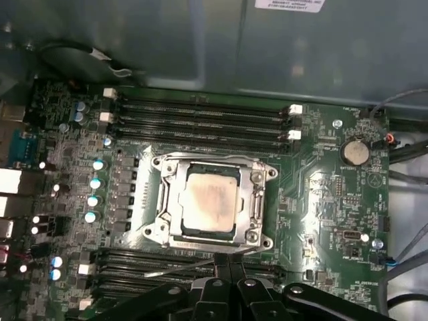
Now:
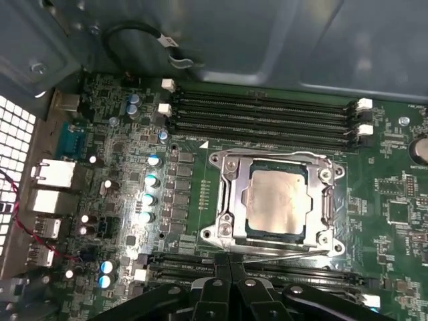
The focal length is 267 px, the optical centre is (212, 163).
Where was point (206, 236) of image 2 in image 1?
[147, 233]
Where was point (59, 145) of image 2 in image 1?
[11, 152]
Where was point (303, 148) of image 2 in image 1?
[240, 151]
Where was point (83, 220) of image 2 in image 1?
[35, 221]
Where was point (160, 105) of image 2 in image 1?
[102, 114]
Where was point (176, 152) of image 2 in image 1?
[121, 156]
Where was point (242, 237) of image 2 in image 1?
[178, 234]
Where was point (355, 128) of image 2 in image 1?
[286, 132]
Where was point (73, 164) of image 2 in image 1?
[19, 171]
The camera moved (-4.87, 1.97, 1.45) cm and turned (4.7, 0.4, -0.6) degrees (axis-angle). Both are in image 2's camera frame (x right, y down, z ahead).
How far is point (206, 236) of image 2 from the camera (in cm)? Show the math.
In image 1: (147, 233)
Lens distortion: small
With the camera's turn undone = (147, 233) rotated by (-4.7, -0.4, 0.6) degrees = (142, 256)
Shift in x = 142 − 206 = -64 px
Pixels from centre = 142 − 212 = -70 px
Depth = (focal length × move right − pixels from centre × move ahead) / shift = (267 × (-4.87) − (-70) × 1.45) / (-64) = (-1300.29 − (-101.5)) / (-64) = -1198.79 / (-64) = 18.7 cm
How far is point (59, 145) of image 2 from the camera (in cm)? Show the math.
In image 1: (11, 152)
Lens distortion: small
With the camera's turn undone = (11, 152) rotated by (-4.7, -0.4, 0.6) degrees = (8, 172)
Shift in x = 8 − 59 = -51 px
Pixels from centre = 8 − 212 = -204 px
Depth = (focal length × move right − pixels from centre × move ahead) / shift = (267 × (-4.87) − (-204) × 1.45) / (-51) = (-1300.29 − (-295.8)) / (-51) = -1004.49 / (-51) = 19.7 cm
